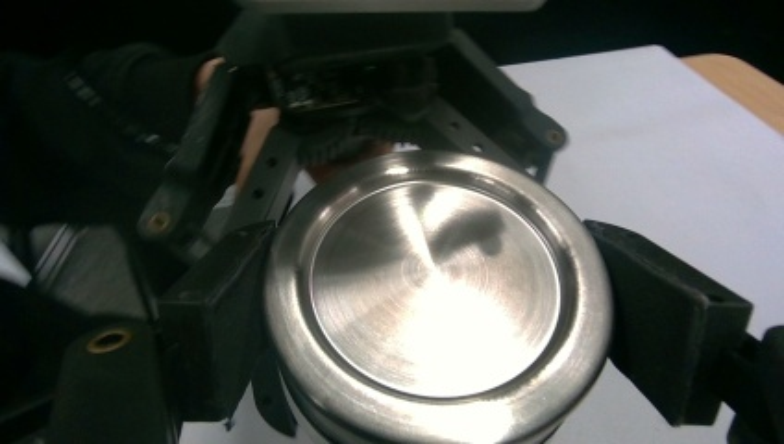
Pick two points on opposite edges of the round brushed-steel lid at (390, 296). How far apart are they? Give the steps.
Real span ≈ 6.4 cm
Edge pixels: (265, 296), (609, 296)
Apparent span = 609 − 265 = 344 px
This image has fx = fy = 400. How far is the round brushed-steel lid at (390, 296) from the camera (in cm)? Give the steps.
Depth = focal length × real span ÷ apparent span = 400 × 6.4 ÷ 344 = 7.4 cm
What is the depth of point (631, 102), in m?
0.411
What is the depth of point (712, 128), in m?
0.374
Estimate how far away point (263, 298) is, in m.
0.074
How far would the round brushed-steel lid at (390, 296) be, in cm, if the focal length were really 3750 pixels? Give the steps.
Depth = focal length × real span ÷ apparent span = 3750 × 6.4 ÷ 344 = 69.8 cm
